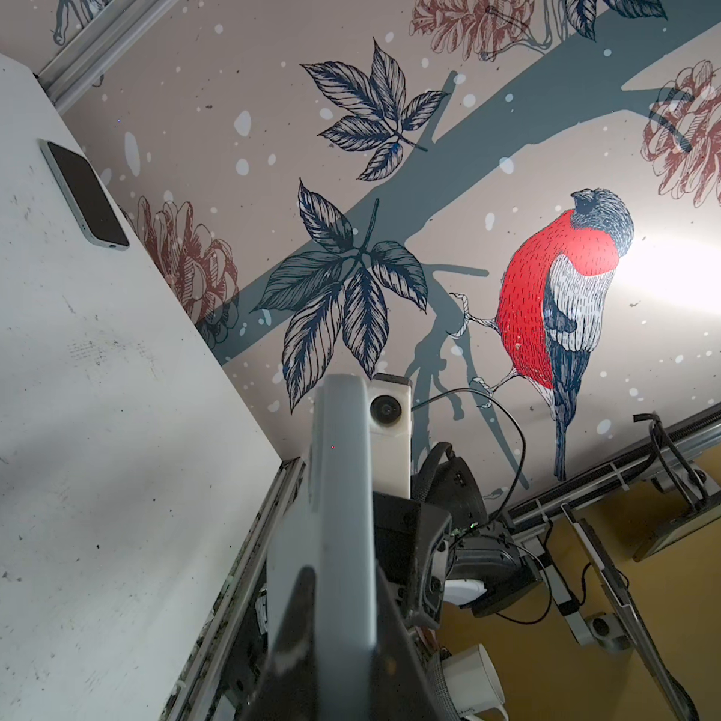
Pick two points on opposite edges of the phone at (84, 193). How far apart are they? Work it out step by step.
True size ≈ 15.5 cm
Opposite edges: (60, 145), (111, 247)
Apparent size = √((111 - 60)² + (247 - 145)²) = 114 px
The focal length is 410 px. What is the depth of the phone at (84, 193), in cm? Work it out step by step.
Distance = focal length · true size / apparent size = 410 · 15.5 / 114 = 55.7 cm
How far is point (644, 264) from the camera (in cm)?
61.7
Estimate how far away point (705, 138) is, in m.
0.565
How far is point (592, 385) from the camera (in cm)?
67.6
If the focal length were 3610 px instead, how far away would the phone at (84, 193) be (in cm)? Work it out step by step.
Distance = focal length · true size / apparent size = 3610 · 15.5 / 114 = 490.8 cm
